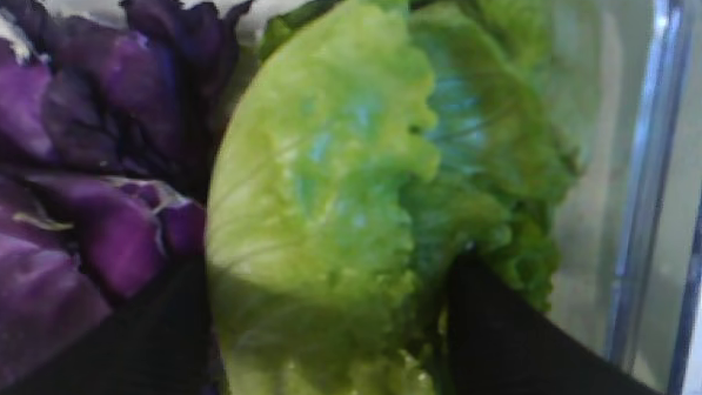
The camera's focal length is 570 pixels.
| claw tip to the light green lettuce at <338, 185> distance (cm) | 3.8 |
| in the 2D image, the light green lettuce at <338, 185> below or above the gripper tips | above |
